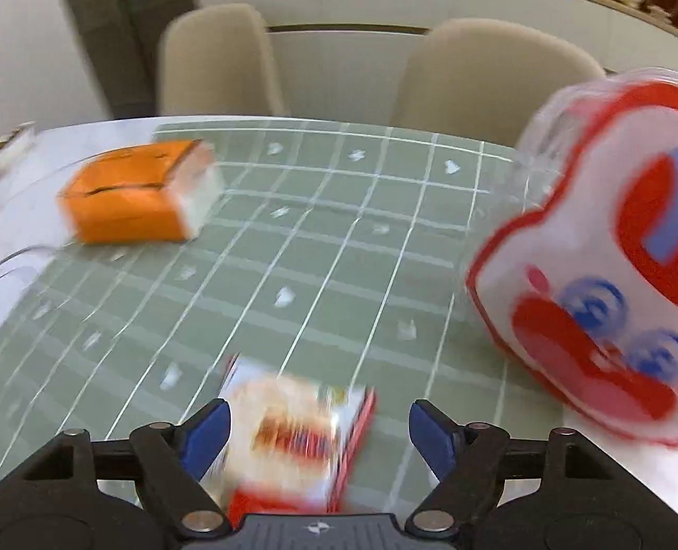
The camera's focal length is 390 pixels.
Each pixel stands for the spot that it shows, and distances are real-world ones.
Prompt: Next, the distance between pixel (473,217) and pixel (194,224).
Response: 261 mm

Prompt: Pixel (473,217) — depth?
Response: 339 mm

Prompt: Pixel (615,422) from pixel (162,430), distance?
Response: 242 mm

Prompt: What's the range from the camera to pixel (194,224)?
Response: 357 mm

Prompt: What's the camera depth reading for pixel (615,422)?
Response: 183 mm

